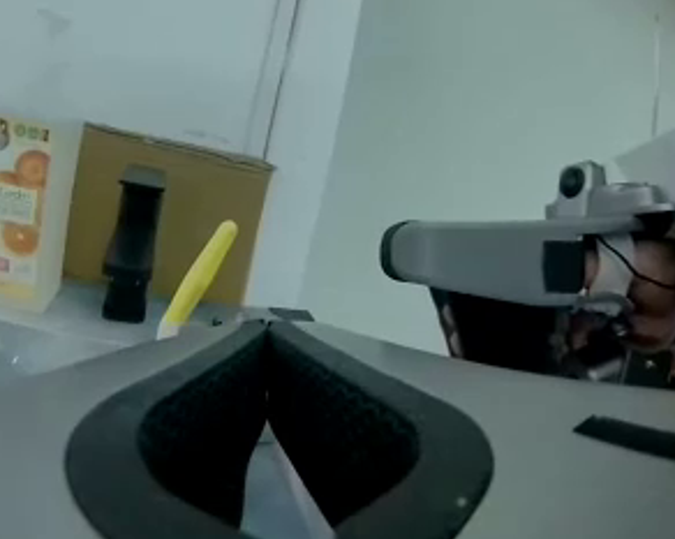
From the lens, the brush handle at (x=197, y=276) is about 23.1 centimeters away.
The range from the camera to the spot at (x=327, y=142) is 50.4 centimeters.
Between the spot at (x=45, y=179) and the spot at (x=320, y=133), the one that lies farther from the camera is the spot at (x=320, y=133).
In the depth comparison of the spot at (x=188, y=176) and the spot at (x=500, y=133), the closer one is the spot at (x=188, y=176).
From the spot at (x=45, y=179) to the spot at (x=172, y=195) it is 17.7 centimeters.
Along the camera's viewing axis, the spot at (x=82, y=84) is 34.1 centimeters out.
